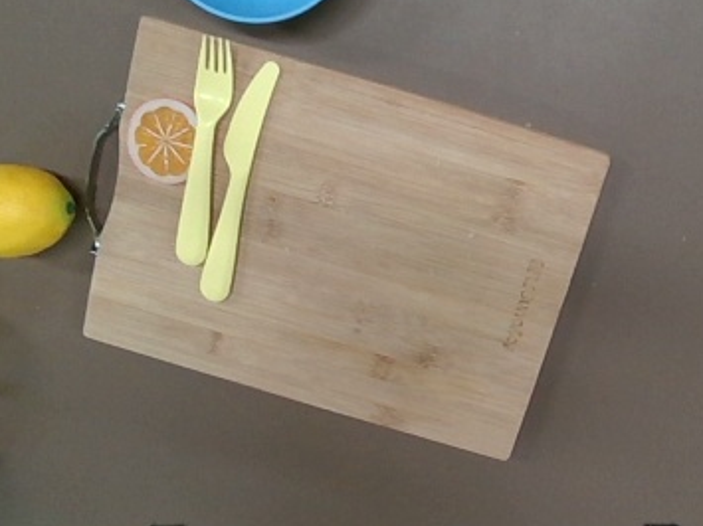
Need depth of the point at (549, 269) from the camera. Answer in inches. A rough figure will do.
About 21 in

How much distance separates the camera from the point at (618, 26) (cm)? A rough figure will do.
About 49 cm

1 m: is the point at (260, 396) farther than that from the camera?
No

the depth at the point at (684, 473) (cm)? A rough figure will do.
About 55 cm

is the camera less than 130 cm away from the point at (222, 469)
Yes

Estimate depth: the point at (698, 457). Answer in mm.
About 547 mm

